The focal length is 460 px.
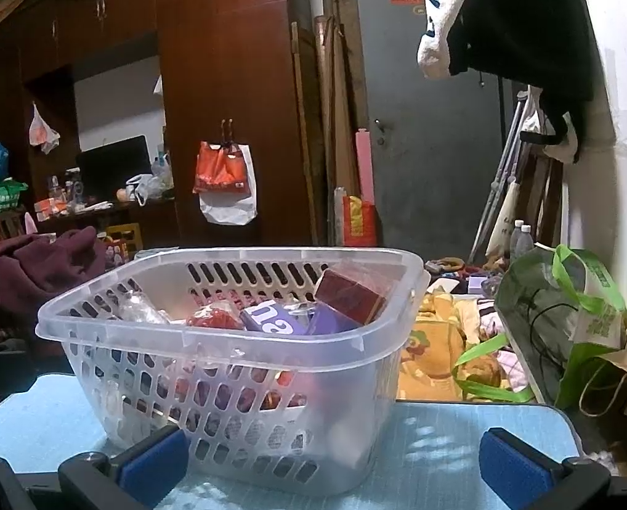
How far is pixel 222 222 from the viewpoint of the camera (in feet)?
8.118

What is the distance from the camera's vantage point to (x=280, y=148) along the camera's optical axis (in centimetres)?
239.5

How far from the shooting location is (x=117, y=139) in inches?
120.44

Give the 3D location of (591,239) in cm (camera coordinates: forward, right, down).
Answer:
(115.7, 79.8, -7.0)

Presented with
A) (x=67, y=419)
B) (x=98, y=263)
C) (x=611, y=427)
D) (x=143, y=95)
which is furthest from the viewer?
(x=143, y=95)

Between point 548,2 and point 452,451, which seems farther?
point 548,2

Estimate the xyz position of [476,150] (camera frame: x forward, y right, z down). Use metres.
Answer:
(2.496, 0.923, -0.622)

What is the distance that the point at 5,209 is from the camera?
261.3 cm

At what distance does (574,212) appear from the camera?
4.236 ft

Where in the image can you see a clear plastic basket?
(241, 403)

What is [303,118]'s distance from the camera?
2.358m

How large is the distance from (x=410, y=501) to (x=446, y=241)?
8.167 ft

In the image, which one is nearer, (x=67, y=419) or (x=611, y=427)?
(x=67, y=419)

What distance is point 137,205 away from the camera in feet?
8.837

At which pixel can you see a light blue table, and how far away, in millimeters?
[439, 502], 262 millimeters

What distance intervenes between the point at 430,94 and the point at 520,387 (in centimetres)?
206.0

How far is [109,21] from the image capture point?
238.8cm

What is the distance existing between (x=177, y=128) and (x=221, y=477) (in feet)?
8.059

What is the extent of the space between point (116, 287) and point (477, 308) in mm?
863
